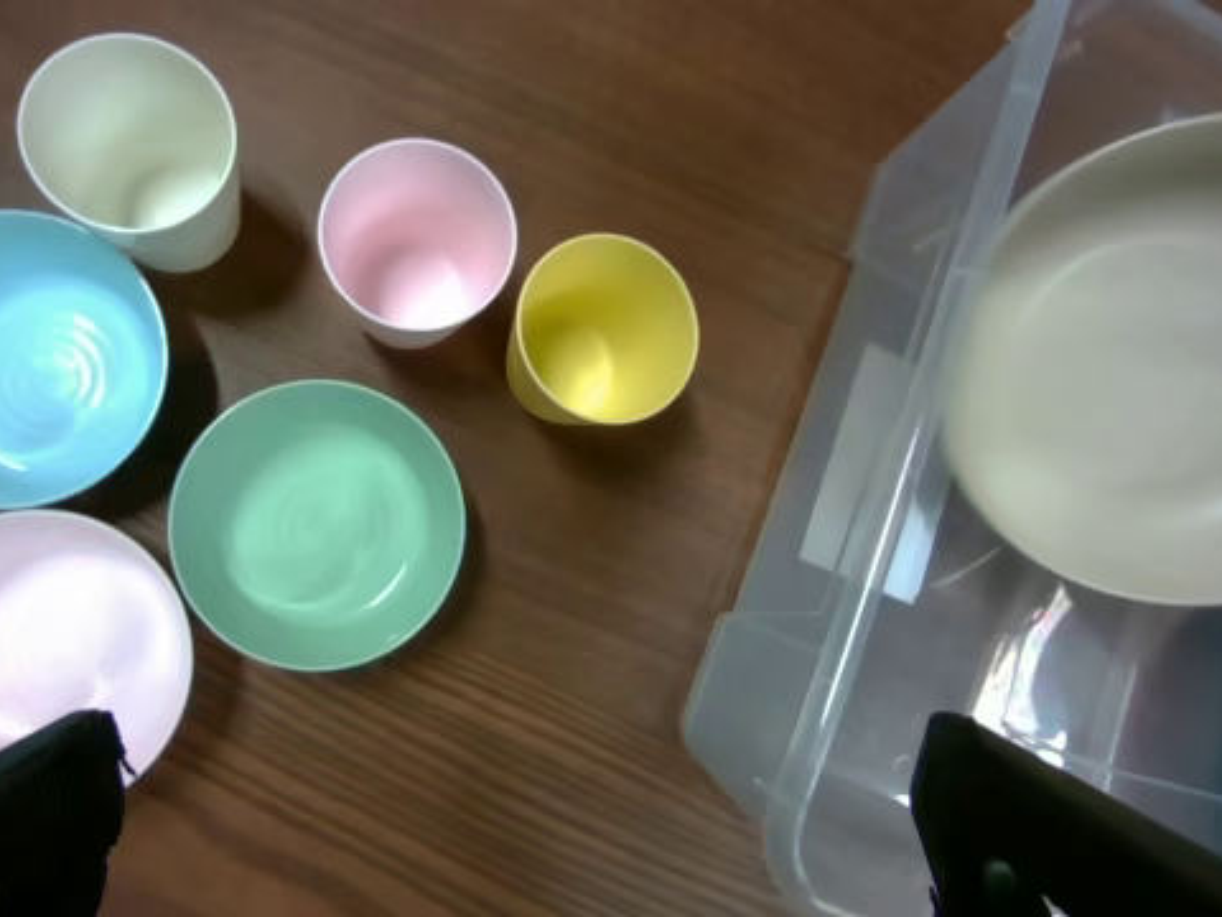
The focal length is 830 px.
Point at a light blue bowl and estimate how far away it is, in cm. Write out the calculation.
Pixel: (3, 329)
Edge pixels: (3, 212), (3, 508)
Apparent size = 508 − 212 = 296 px
True size ≈ 11.9 cm
Depth = focal length × true size / apparent size = 830 × 11.9 / 296 = 33.4 cm
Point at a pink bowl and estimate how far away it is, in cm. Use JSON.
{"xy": [26, 627], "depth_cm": 35.4}
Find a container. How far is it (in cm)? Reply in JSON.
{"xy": [897, 622], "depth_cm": 43.0}
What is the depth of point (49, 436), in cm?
36.2
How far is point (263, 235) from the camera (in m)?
0.390
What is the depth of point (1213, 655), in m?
0.422
